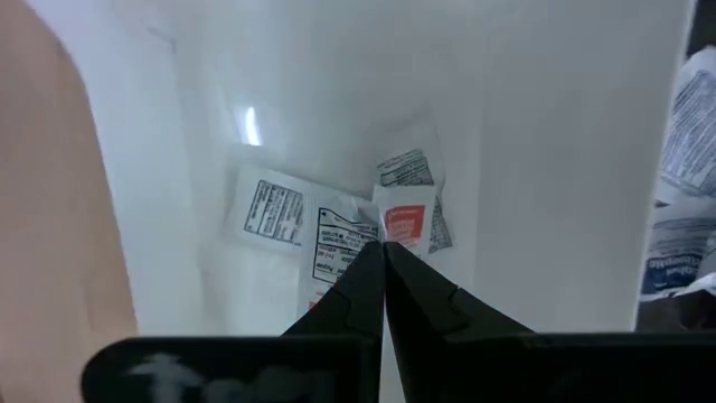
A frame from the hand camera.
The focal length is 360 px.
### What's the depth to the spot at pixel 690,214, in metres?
0.139

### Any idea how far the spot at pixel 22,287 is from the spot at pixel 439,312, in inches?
7.8

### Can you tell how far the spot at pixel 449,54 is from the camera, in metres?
0.150

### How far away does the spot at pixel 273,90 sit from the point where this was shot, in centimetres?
14.6

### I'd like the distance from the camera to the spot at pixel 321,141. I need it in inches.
6.2

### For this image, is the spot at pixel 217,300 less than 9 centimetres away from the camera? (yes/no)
no

